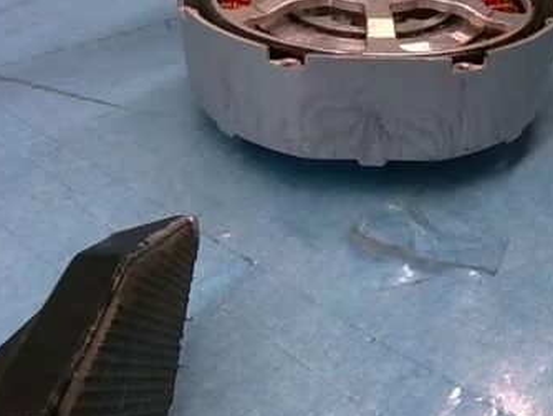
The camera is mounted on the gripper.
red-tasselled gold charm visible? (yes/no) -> no
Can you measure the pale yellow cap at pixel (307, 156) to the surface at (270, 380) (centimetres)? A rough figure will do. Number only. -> not in the image
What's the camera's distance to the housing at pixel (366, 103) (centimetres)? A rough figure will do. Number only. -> 13
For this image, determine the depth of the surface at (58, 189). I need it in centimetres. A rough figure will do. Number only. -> 15
